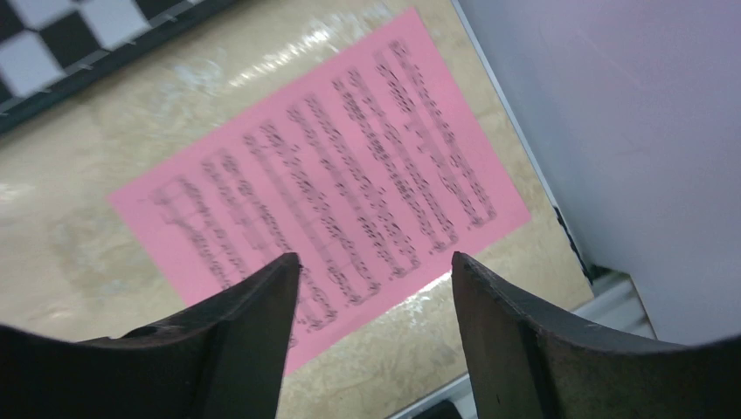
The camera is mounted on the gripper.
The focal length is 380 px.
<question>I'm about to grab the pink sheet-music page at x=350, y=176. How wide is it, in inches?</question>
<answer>About 8.2 in.</answer>
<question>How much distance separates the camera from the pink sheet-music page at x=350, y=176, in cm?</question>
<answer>About 32.7 cm.</answer>
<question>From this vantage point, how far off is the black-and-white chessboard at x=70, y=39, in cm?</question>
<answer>About 27.8 cm.</answer>
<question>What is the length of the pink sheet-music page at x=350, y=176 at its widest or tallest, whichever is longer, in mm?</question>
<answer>About 297 mm.</answer>
